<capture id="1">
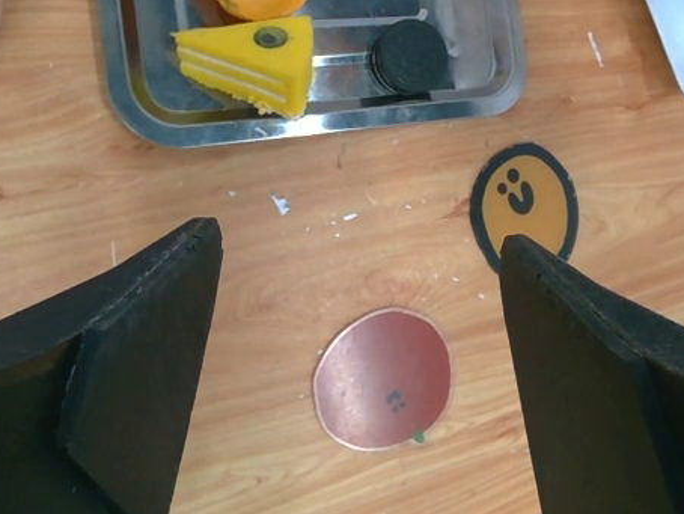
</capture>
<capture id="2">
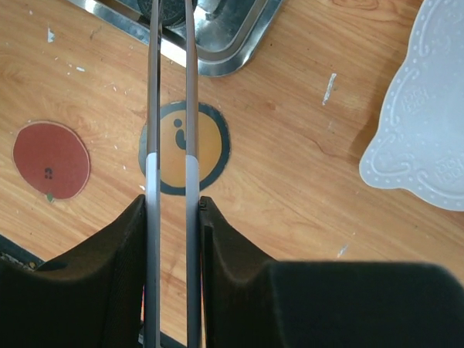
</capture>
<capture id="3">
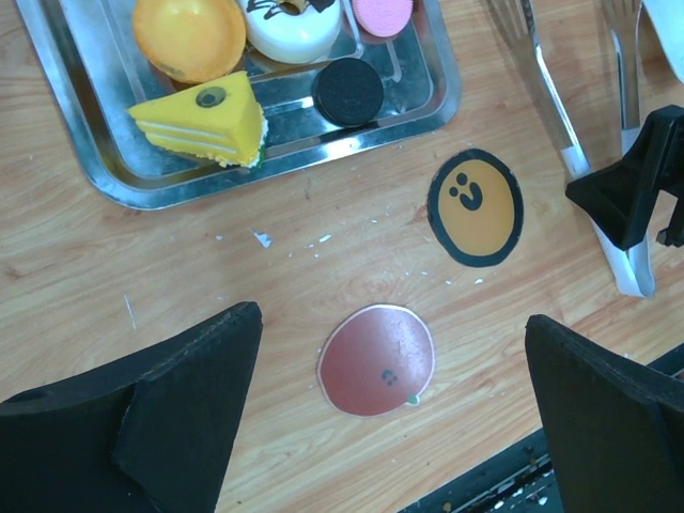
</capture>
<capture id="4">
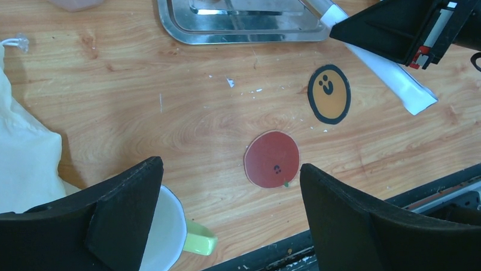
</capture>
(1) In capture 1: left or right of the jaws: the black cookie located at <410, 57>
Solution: Right, that's it.
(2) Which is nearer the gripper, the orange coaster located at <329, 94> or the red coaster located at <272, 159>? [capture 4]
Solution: The answer is the red coaster.
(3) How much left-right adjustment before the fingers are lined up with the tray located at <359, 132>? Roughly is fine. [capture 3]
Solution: Roughly 0.03 meters to the left for the tray located at <359, 132>.
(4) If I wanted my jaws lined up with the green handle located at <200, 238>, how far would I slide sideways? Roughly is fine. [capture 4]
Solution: Maybe 0.03 meters to the left.
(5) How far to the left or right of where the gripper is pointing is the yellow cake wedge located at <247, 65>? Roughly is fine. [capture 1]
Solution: Should be 0.06 meters to the left.
